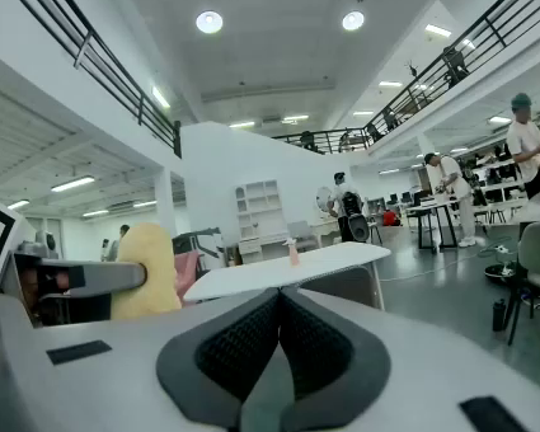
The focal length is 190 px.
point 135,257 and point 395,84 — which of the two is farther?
point 395,84

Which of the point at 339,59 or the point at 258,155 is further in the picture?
the point at 339,59

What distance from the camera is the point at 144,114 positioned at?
289.6 cm

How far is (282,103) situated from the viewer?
25.217 ft

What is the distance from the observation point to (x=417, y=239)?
143.40 inches

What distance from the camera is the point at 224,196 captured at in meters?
4.282

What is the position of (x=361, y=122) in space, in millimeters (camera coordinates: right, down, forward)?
(4841, -4872, 8740)

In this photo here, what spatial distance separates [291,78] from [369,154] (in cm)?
415.8

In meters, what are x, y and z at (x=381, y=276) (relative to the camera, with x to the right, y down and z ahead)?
(1.554, 0.884, 2.438)

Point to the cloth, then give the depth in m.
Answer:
(156,295), 0.203 m

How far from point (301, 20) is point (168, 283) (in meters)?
6.472

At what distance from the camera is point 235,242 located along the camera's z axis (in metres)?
4.220

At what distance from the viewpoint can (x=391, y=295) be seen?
6.106ft

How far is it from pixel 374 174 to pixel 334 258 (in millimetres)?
8099

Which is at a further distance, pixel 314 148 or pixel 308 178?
pixel 314 148

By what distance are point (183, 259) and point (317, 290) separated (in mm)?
1997

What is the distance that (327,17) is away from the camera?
11.480 ft

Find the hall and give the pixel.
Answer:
[530, 148]

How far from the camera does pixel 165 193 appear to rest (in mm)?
3443
